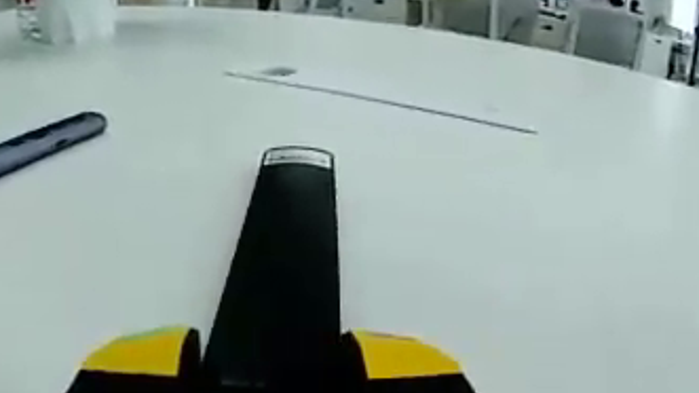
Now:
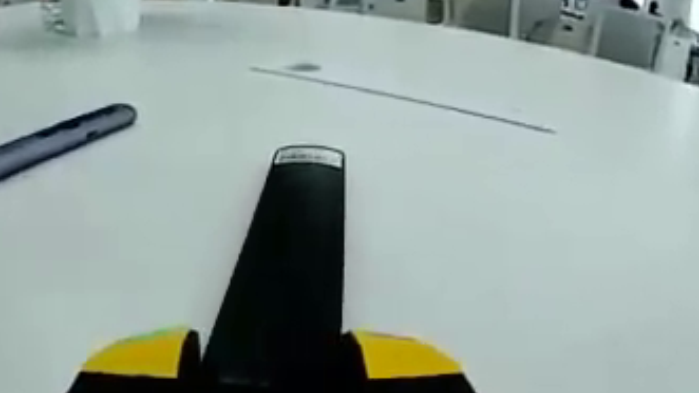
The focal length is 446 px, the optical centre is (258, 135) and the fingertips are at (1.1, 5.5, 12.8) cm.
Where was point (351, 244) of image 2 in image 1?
[344, 244]
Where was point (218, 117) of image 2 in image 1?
[193, 123]
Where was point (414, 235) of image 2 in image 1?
[398, 239]
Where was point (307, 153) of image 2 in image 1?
[296, 154]
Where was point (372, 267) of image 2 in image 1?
[361, 267]
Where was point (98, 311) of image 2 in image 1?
[79, 313]
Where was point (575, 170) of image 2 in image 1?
[559, 169]
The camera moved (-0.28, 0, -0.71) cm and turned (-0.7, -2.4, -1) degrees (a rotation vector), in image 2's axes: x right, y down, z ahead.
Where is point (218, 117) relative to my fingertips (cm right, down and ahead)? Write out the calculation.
Same point in image 1: (193, 123)
Lens distortion: small
With the camera's turn undone = (193, 123) rotated by (0.7, 2.4, 1) degrees = (212, 117)
Disparity in x = 212 − 218 = -6 px, too small to triangulate
Depth ≈ 31.8 cm
Right of the camera = (x − centre x) × depth / focal length = (218 − 258) × 31.8 / 446 = -2.9 cm
Down from the camera = (y − centre y) × depth / focal length = (117 − 135) × 31.8 / 446 = -1.3 cm
Offset = (right, down, depth) − fingertips = (-2.9, -1.3, 31.8) − (1.1, 5.5, 12.8) = (-4.0, -6.8, 19.0) cm
Between the fingers? no
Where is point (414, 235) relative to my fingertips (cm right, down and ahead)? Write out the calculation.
Same point in image 1: (398, 239)
Lens distortion: small
With the camera's turn undone = (398, 239) rotated by (0.7, 2.4, 1) degrees = (417, 237)
Disparity in x = 417 − 414 = 3 px, too small to triangulate
Depth ≈ 18.0 cm
Right of the camera ≈ 6.7 cm
Down from the camera ≈ 4.3 cm
Offset = (right, down, depth) − fingertips = (6.7, 4.3, 18.0) − (1.1, 5.5, 12.8) = (5.6, -1.2, 5.2) cm
Between the fingers? no
